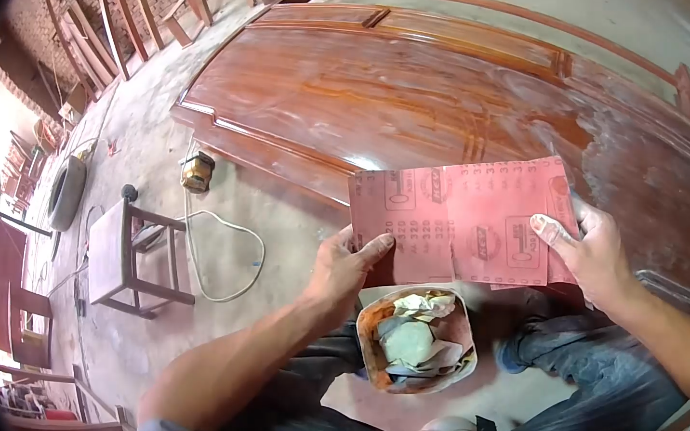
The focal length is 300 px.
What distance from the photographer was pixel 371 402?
63.2 centimetres

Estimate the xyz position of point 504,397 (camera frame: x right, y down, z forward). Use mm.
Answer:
(355, 444, 535)

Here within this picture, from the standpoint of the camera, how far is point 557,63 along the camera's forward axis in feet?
1.828

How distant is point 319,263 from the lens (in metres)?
0.321

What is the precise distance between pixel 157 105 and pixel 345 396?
5.382 ft

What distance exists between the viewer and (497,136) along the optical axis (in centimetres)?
52.4

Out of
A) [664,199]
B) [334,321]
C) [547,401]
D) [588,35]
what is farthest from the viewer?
[588,35]

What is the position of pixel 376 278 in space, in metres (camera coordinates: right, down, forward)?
(0.039, 0.080, 0.371)

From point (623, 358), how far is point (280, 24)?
49.62 inches

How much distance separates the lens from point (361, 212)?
35.9 cm

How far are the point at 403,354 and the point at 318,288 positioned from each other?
0.390m

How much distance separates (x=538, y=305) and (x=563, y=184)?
1.476 ft

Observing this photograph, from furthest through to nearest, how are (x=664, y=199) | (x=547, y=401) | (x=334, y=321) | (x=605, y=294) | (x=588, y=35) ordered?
(x=588, y=35), (x=547, y=401), (x=664, y=199), (x=334, y=321), (x=605, y=294)

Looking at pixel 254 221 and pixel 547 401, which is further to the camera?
pixel 254 221

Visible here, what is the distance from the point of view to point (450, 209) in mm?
325

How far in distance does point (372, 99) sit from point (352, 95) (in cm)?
5.2

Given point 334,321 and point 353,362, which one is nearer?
point 334,321

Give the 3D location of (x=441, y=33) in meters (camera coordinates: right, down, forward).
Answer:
(0.243, -0.516, 0.686)

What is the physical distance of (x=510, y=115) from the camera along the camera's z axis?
0.527 metres

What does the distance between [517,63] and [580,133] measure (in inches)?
9.88

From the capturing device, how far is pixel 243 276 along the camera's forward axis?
2.834 ft

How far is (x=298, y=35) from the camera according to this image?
82.4cm

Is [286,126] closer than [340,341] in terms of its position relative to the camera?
No
